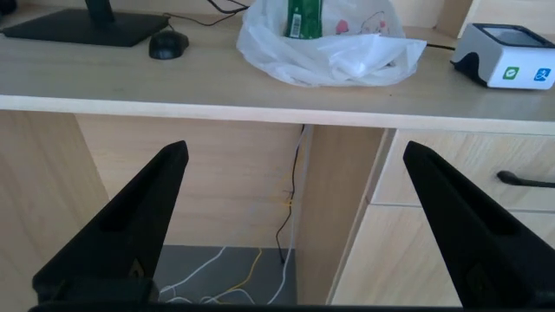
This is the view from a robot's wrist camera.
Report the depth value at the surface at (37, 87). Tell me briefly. I'd estimate 33.1 cm.
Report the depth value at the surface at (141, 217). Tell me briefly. I'd estimate 8.4 cm.
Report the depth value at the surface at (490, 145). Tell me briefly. I'd estimate 34.9 cm.
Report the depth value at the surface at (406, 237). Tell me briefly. I'd estimate 46.6 cm.
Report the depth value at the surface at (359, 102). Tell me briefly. I'd estimate 33.8 cm.
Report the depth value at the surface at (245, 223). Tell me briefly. I'd estimate 111.7 cm.
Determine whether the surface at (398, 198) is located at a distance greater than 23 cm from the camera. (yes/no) yes
